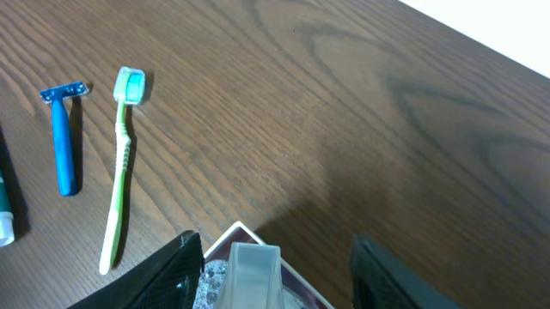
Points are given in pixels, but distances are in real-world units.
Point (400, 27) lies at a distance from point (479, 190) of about 184 mm.
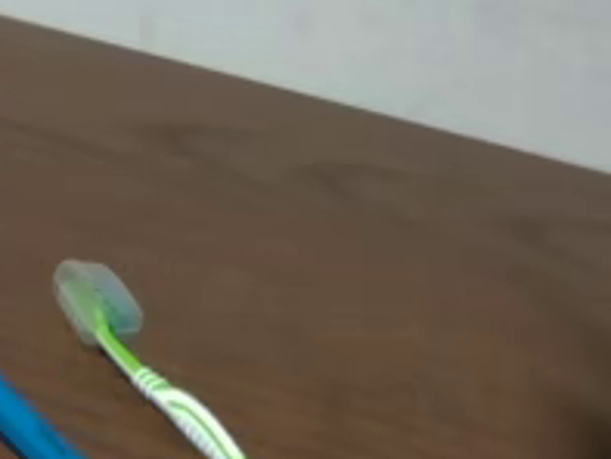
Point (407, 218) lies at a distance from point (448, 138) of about 118 mm.
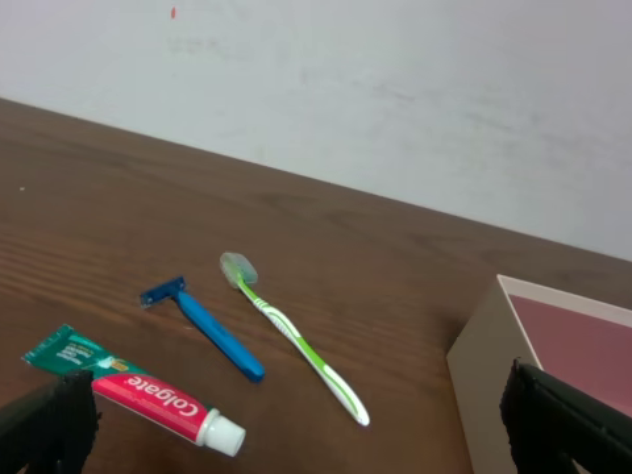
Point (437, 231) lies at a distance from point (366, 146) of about 151 mm.
